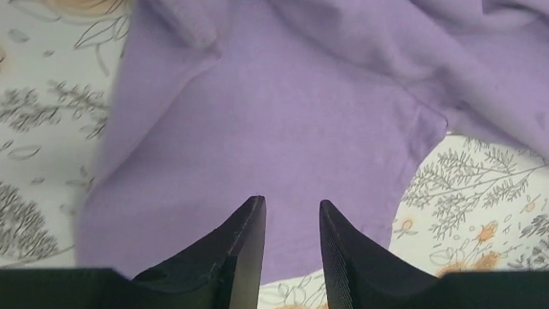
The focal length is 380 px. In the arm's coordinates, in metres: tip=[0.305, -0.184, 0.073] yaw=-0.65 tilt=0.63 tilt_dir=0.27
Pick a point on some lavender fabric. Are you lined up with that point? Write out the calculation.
Lavender fabric: pixel (301, 61)
Spot straight below the gripper: (246, 156)
Error right in the picture ~ 0.031 m
Error up in the picture ~ 0.047 m
Picture right, in the arm's axes = (cos(yaw), sin(yaw)) = (cos(-0.65), sin(-0.65)) = (0.796, -0.605)
Picture up, in the arm's axes = (-sin(yaw), cos(yaw)) = (0.605, 0.796)
Move = error right * picture right + error up * picture up = 0.031 * (0.796, -0.605) + 0.047 * (0.605, 0.796) = (0.053, 0.019) m
New position = tip + move = (0.305, -0.184) + (0.053, 0.019) = (0.358, -0.165) m
Distance to move = sqrt(0.053**2 + 0.019**2) = 0.056 m
Lined up (within 0.02 m)? 0.056 >= 0.02, so no
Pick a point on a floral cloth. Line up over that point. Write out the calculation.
Floral cloth: pixel (484, 207)
Spot straight below the gripper: (246, 156)
Error right in the picture ~ 0.191 m
Error up in the picture ~ -0.071 m
Picture right, in the arm's axes = (cos(yaw), sin(yaw)) = (cos(-0.65), sin(-0.65)) = (0.796, -0.605)
Picture up, in the arm's axes = (-sin(yaw), cos(yaw)) = (0.605, 0.796)
Move = error right * picture right + error up * picture up = 0.191 * (0.796, -0.605) + (-0.071) * (0.605, 0.796) = (0.109, -0.172) m
New position = tip + move = (0.305, -0.184) + (0.109, -0.172) = (0.414, -0.356) m
Distance to move = sqrt(0.109**2 + (-0.172)**2) = 0.204 m
Lined up before moving (within 0.02 m)? 0.204 >= 0.02, so no
